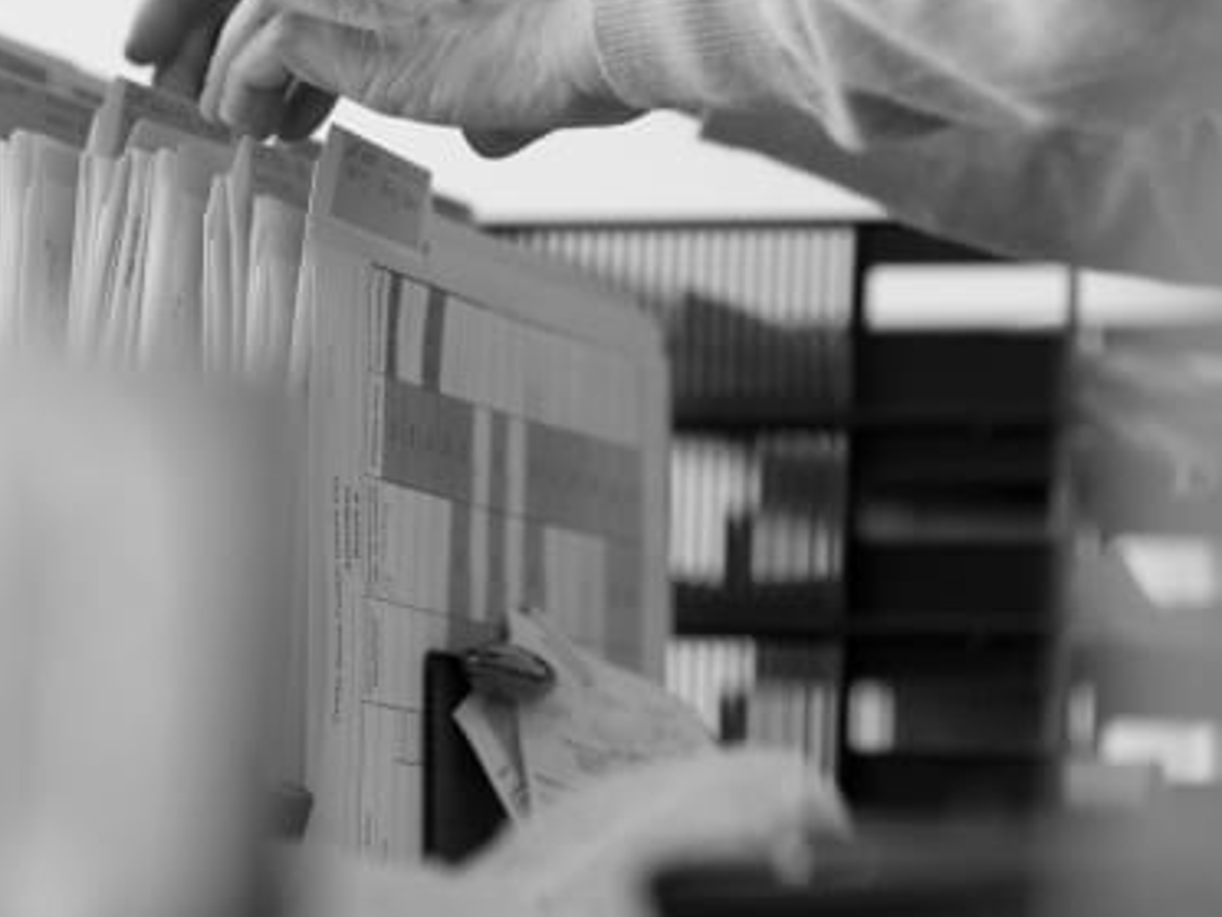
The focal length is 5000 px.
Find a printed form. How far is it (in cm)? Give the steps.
Pixel: (461, 474)
Edge pixels: (415, 856), (474, 231)
Size in the image = √((474 − 415)² + (856 − 231)²) = 628 px
Actual size ≈ 25.0 cm
Depth = focal length × actual size / size in the image = 5000 × 25.0 / 628 = 199.0 cm
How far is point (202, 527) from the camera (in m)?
1.074
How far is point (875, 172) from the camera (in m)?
1.903
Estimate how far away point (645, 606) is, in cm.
228.1
